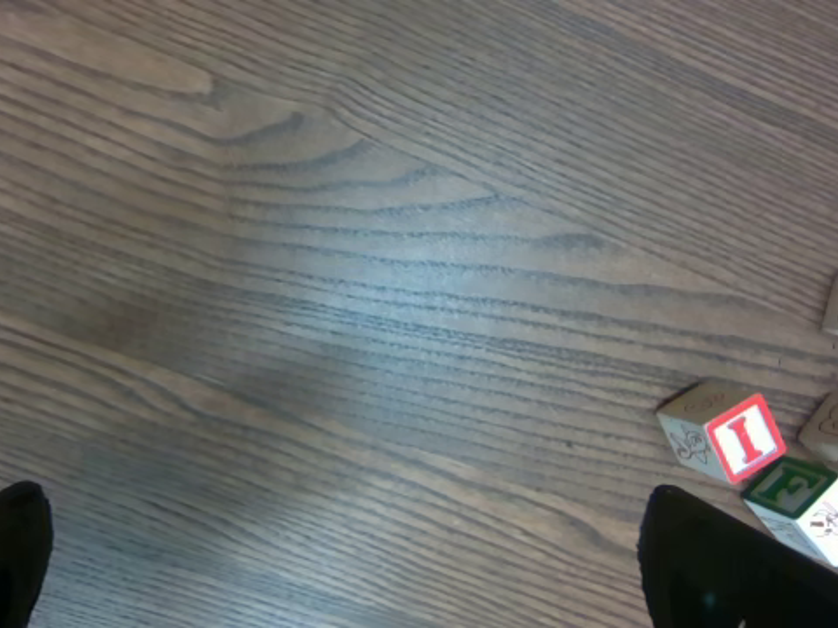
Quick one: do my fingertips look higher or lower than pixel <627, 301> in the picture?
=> lower
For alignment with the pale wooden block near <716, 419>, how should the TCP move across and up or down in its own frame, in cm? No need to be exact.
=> 16 to the right; 7 down
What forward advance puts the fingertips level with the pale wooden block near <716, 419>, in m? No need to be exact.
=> 0.12
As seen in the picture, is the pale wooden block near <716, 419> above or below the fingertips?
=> above
